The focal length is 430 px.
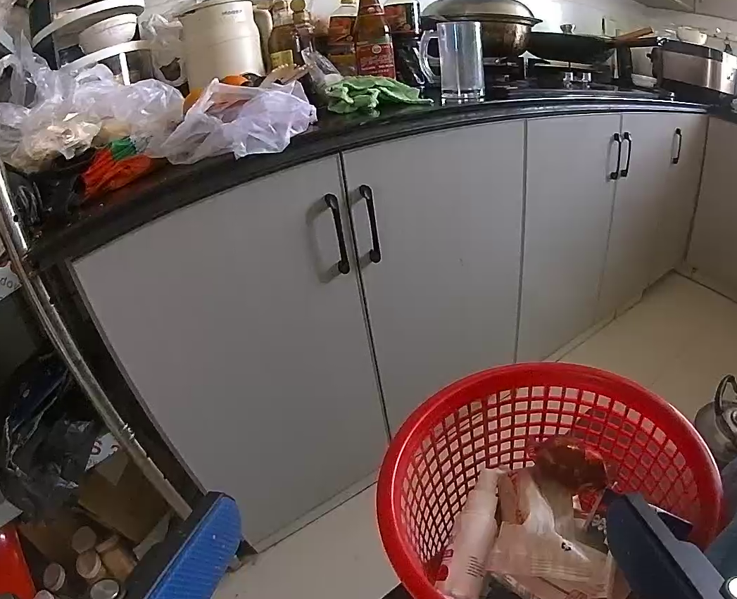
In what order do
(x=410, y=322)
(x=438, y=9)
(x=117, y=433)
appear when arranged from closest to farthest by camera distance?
(x=117, y=433) → (x=410, y=322) → (x=438, y=9)

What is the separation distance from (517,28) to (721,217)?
1.153 m

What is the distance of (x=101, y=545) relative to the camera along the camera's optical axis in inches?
28.03

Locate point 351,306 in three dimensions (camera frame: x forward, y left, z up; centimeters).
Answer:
(71.1, 2.8, -1.1)

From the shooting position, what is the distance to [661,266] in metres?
1.388

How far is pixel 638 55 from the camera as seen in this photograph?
54.91 inches

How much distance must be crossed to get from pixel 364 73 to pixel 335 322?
47.6 cm

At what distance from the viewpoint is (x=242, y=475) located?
715 mm

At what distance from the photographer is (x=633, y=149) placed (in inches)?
38.46

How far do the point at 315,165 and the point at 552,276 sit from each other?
0.676 m

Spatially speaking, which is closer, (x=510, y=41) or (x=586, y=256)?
(x=510, y=41)

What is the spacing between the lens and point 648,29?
878 mm

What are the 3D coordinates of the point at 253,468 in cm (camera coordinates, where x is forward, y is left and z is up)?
(72.7, 21.6, -29.8)

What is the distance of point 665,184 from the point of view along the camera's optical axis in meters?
1.155

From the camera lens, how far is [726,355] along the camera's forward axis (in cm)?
108.9

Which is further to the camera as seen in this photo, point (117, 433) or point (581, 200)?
point (581, 200)

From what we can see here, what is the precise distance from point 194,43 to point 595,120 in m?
0.857

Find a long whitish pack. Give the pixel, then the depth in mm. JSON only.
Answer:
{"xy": [471, 535], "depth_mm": 239}
